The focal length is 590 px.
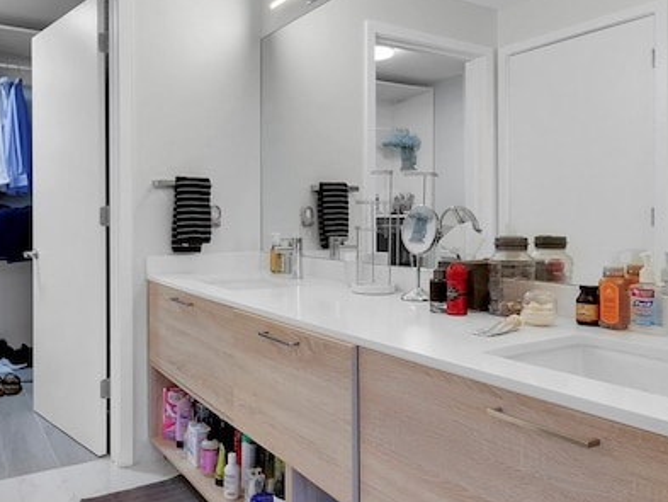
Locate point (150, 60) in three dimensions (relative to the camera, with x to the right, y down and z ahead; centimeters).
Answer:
(-79, -82, 243)

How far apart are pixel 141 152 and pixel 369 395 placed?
1642mm

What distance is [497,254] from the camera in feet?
5.48

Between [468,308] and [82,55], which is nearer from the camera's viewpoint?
[468,308]

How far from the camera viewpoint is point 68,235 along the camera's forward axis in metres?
2.68

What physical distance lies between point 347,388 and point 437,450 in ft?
0.86

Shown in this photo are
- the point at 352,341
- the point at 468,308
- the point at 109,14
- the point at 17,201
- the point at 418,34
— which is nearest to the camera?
the point at 352,341

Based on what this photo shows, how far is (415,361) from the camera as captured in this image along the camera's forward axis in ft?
3.74

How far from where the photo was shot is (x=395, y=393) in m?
1.19

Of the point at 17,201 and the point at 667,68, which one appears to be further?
the point at 17,201

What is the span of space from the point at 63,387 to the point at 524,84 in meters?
2.42

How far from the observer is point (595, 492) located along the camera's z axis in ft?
2.82

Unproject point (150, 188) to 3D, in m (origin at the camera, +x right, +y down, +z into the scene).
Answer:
(-0.80, -0.27, 2.46)

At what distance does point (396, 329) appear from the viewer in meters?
1.36

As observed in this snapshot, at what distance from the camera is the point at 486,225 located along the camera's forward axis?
5.72ft

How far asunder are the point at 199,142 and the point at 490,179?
1.39 m

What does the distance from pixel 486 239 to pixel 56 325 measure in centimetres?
214

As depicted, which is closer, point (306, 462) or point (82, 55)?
point (306, 462)

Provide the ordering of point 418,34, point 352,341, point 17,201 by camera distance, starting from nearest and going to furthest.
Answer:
point 352,341
point 418,34
point 17,201

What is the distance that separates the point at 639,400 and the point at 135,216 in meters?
2.03

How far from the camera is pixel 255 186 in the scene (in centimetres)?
278

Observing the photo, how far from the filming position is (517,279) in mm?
1640

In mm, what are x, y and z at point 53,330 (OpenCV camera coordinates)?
(-1412, 403, 2831)
